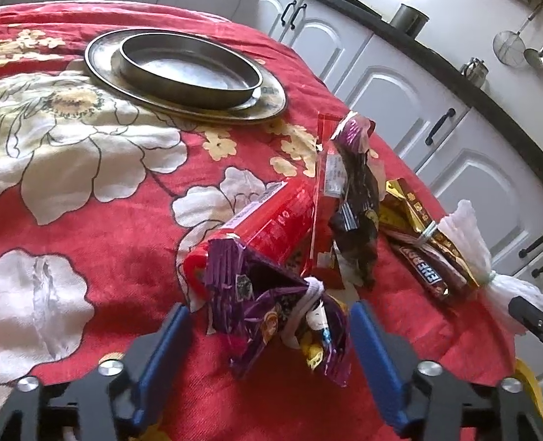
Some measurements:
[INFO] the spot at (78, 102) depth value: 0.151 m
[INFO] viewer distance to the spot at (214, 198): 0.162 m
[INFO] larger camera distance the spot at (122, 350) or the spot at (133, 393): the spot at (122, 350)
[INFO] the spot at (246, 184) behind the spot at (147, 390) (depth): 0.117 m
